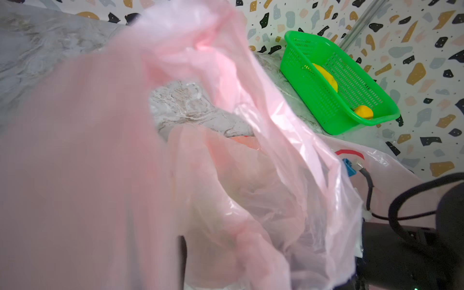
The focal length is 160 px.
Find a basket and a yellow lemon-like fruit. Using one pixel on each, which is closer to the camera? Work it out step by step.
Basket: pixel (310, 48), depth ≈ 60.4 cm
Yellow lemon-like fruit: pixel (363, 111), depth ≈ 50.0 cm
Depths: 50.0 < 60.4
Closer: yellow lemon-like fruit
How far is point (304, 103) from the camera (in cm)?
51.8
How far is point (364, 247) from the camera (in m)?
0.15
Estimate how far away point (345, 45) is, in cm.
70.1
